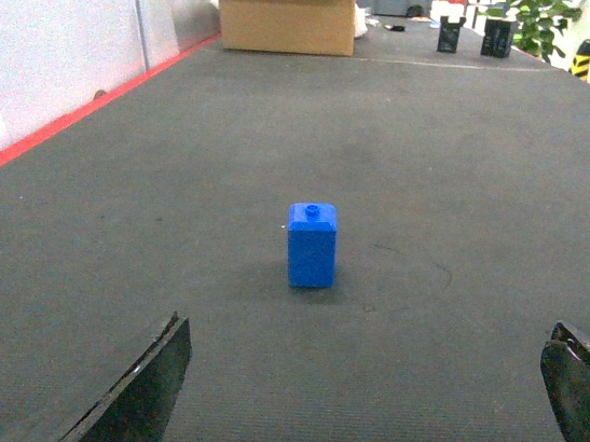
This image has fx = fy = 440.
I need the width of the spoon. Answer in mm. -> no spoon in this image
Measure the width of the small bright blue plastic block from the image. Answer in mm. -> 45
